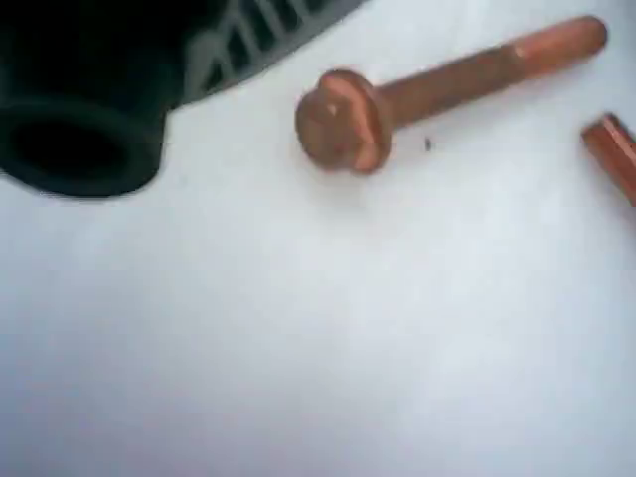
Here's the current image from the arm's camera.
Operator: How far is the spot at pixel (357, 188) from where the picture was taken?
(A) 0.188 m (B) 0.331 m
Robot: A
Operator: Depth estimate for the spot at pixel (292, 276), please.
(A) 0.298 m (B) 0.194 m (C) 0.457 m (D) 0.701 m
Robot: B
Operator: Tell me how far into the scene the spot at pixel (469, 122) sits, measured from the camera.
(A) 0.089 m (B) 0.180 m
Robot: B
Operator: How far from the camera would you say the spot at pixel (324, 184) is?
(A) 0.188 m (B) 0.088 m (C) 0.400 m
Robot: A
Operator: Compute the depth of the spot at pixel (344, 183) in camera coordinates.
(A) 0.290 m (B) 0.122 m (C) 0.188 m (D) 0.447 m
Robot: C
Operator: How far away from the viewer does the spot at pixel (378, 342) sit?
(A) 0.123 m (B) 0.195 m
Robot: B
